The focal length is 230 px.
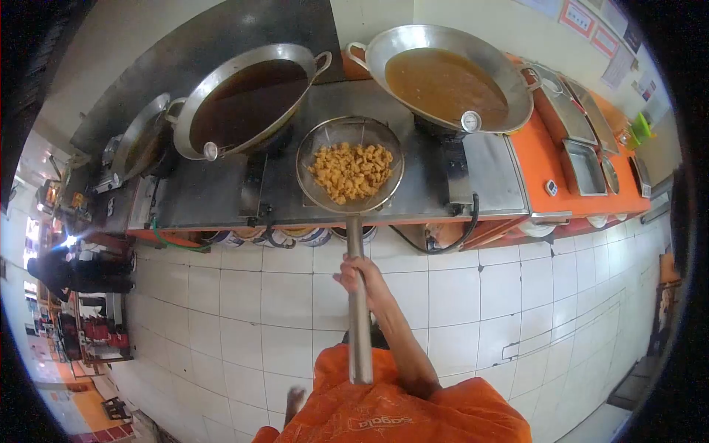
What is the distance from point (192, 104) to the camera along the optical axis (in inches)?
25.96

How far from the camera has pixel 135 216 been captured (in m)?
0.87

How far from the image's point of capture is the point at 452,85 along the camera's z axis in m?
0.57

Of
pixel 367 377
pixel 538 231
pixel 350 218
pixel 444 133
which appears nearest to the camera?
pixel 367 377

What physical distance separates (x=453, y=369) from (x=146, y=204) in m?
2.10

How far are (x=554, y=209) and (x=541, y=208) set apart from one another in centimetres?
8.9

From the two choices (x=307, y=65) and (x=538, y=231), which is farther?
(x=538, y=231)

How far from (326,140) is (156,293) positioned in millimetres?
2222

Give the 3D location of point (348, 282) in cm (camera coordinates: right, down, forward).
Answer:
(1.5, 11.3, 40.3)

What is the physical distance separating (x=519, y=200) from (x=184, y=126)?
50.58 inches

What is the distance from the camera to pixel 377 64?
56.4 centimetres

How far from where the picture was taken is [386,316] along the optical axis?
1.303 feet

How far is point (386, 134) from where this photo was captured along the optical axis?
604 millimetres

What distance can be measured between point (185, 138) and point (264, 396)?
71.00 inches

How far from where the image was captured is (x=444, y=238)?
4.037 feet

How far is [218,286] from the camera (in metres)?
1.59

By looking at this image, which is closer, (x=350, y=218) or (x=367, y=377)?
(x=367, y=377)

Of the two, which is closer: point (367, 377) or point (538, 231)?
point (367, 377)

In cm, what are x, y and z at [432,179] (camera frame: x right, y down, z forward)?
(31.1, -13.8, 71.6)

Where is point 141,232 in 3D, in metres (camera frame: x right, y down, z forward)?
(-1.949, 0.121, 1.590)

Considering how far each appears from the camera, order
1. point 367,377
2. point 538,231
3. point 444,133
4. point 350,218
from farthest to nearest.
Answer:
point 538,231
point 444,133
point 350,218
point 367,377

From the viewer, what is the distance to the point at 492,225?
888 mm

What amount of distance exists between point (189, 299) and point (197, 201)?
1.26m
